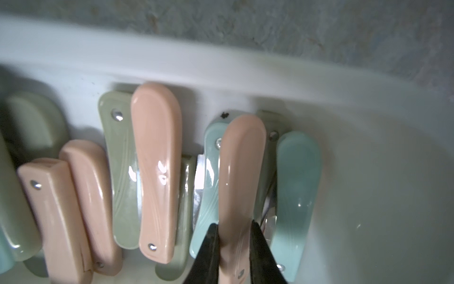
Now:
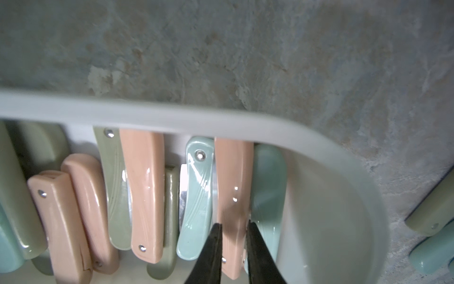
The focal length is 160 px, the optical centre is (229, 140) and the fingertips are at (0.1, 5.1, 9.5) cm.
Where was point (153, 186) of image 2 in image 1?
[168, 176]
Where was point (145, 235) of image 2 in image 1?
[156, 232]
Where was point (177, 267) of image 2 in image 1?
[188, 266]
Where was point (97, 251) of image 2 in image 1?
[99, 250]
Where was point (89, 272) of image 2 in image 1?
[90, 274]
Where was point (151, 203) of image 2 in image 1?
[165, 196]
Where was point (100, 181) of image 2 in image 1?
[105, 172]
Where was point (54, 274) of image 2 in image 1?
[50, 276]
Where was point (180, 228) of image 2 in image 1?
[194, 226]
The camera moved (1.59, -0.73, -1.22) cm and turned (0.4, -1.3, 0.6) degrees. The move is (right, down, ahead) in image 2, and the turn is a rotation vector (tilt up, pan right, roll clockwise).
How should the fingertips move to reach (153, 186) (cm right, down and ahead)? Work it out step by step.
Same point in image 1: (168, 176)
Lens distortion: small
With the camera's turn undone = (168, 176) rotated by (-0.4, 1.3, -0.6) degrees = (172, 177)
Parallax in x = 172 - 153 = 19 px
Pixels from centre = 172 - 229 = -57 px
Depth = (focal length * move right - pixels from centre * move ahead) / parallax = (160 * 1.59 - (-57) * (-1.22)) / 19 = (254.4 - 69.54) / 19 = 184.86 / 19 = 9.7 cm
Right of the camera ~ -4.7 cm
Down from the camera ~ 2.6 cm
Offset = (right, down, depth) - fingertips = (-4.7, 2.6, 9.7) - (0.1, 5.1, 9.5) = (-4.8, -2.5, 0.2) cm
If I closed now, would that point be between the fingertips? no
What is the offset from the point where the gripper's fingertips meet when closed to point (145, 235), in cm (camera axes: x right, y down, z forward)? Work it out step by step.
Same point in image 1: (156, 232)
Lens distortion: small
With the camera's turn undone = (156, 232) rotated by (-0.4, 1.3, -0.6) degrees = (161, 233)
Parallax in x = 161 - 145 = 16 px
Pixels from centre = 161 - 229 = -68 px
Depth = (focal length * move right - pixels from centre * move ahead) / parallax = (160 * 1.59 - (-68) * (-1.22)) / 16 = (254.4 - 82.96) / 16 = 171.44 / 16 = 10.7 cm
Right of the camera ~ -5.7 cm
Down from the camera ~ 5.9 cm
Offset = (right, down, depth) - fingertips = (-5.7, 5.9, 10.7) - (0.1, 5.1, 9.5) = (-5.8, 0.8, 1.2) cm
If I closed now, would that point be between the fingertips? no
